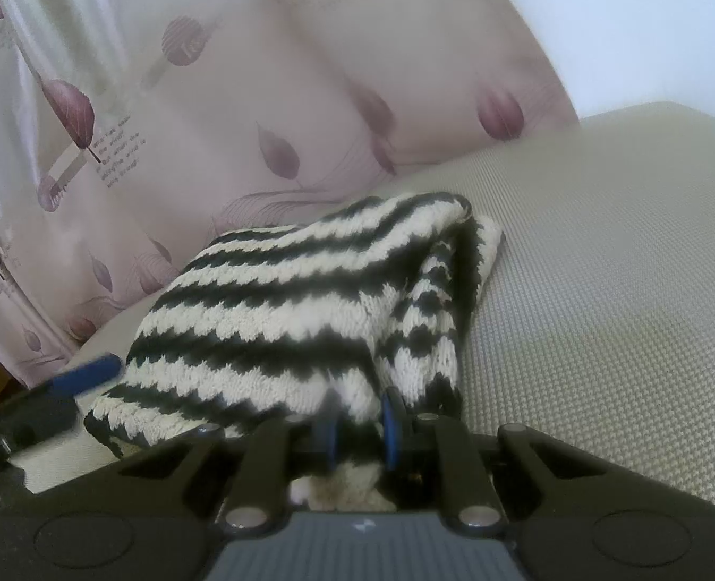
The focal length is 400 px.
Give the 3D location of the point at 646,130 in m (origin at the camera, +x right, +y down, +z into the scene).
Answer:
(0.298, -0.172, 0.310)

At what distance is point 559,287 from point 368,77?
349 millimetres

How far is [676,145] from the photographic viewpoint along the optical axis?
0.257 metres

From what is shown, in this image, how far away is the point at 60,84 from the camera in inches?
17.53

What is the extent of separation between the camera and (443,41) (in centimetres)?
39.2

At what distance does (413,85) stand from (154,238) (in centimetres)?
48.6

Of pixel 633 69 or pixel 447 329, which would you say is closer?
pixel 447 329

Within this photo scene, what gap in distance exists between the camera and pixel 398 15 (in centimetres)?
37.8

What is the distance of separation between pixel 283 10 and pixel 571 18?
35.7 centimetres

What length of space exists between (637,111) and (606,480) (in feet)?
1.639

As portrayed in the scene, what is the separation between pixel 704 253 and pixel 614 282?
0.059 meters

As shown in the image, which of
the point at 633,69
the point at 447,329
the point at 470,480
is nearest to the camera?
the point at 470,480

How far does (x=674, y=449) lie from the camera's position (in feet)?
0.317

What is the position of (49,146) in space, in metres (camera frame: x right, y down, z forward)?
(-0.600, -0.289, 0.568)

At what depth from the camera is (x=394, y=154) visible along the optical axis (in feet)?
1.622

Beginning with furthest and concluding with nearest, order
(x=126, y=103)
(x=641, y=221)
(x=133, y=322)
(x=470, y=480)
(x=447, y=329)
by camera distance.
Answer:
(x=133, y=322) > (x=126, y=103) > (x=641, y=221) > (x=447, y=329) > (x=470, y=480)

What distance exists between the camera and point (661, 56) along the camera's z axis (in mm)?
333

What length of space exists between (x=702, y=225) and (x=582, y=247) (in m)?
0.083

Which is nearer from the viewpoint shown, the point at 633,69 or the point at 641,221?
the point at 641,221

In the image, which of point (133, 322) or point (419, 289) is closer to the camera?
point (419, 289)

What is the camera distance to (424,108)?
1.445 ft

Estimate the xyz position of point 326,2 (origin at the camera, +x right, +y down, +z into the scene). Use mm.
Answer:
(-36, -328, 365)

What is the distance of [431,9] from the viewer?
1.222 feet
